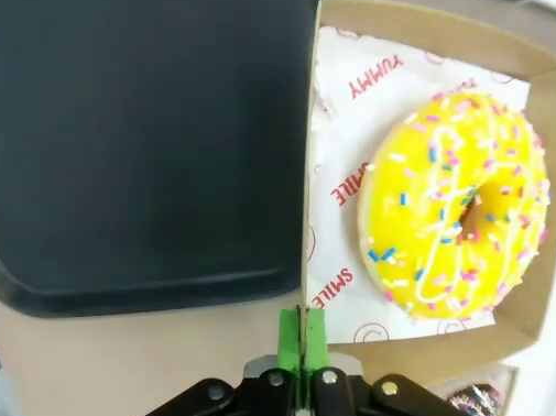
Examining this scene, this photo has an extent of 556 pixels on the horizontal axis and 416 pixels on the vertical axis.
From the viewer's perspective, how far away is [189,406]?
3.41 inches

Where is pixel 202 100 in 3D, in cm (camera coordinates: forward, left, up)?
(24.3, 4.8, 6.8)

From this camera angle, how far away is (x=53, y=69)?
0.219m

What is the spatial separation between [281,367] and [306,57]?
0.205 m

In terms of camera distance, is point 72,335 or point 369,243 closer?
point 369,243

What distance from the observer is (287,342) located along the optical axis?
11.7 cm

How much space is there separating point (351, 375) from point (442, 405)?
2.7cm

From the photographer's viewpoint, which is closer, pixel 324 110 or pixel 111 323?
pixel 324 110

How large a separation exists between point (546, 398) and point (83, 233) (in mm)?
533

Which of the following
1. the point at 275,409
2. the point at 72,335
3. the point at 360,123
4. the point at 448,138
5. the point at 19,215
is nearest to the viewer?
the point at 275,409

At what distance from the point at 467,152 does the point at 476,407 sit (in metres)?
0.288

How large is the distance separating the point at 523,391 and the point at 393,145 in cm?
41.1

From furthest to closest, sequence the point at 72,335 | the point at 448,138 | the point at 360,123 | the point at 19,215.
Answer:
the point at 72,335
the point at 19,215
the point at 360,123
the point at 448,138

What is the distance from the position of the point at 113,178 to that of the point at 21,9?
0.140 meters

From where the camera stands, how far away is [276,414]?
82 millimetres

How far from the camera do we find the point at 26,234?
0.772ft

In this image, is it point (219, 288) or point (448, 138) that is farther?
point (219, 288)

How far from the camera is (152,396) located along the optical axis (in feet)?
0.906

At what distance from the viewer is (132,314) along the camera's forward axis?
10.22 inches

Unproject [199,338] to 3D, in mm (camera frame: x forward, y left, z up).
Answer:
(273, 57, -94)

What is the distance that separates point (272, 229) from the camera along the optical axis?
26.8 centimetres

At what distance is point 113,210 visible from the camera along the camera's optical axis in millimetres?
245

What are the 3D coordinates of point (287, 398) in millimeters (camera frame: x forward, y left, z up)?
(89, -2, -46)
